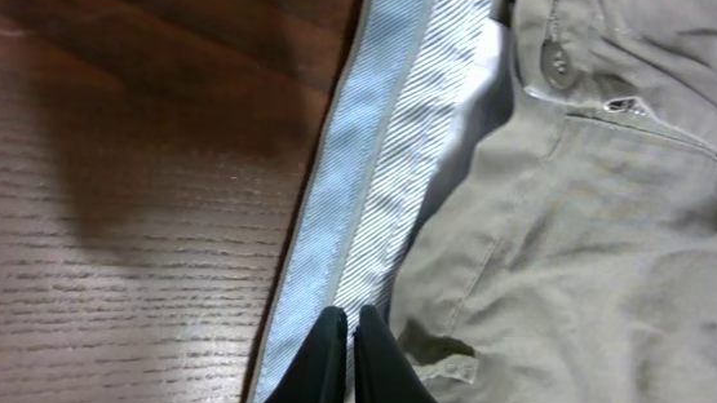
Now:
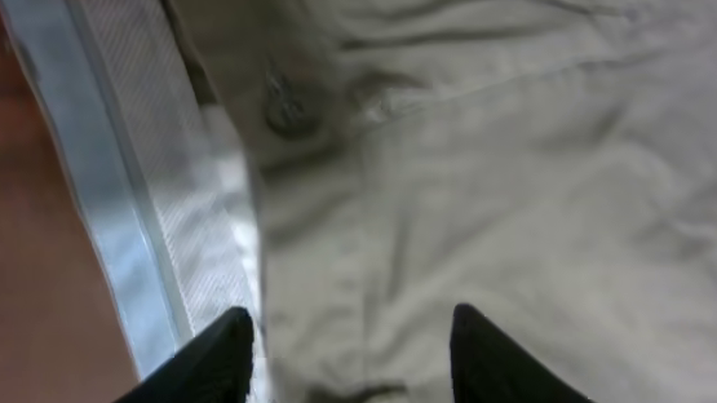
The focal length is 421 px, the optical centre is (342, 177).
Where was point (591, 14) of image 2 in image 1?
out of view
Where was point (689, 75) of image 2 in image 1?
out of view
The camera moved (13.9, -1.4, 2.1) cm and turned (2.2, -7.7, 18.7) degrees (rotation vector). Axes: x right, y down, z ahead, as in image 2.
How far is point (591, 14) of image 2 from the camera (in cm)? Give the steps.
Same point in image 1: out of view, so can't triangulate
Depth ≈ 17.9 cm
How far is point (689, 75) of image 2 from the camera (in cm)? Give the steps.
Same point in image 1: out of view, so can't triangulate
Depth ≈ 20.3 cm
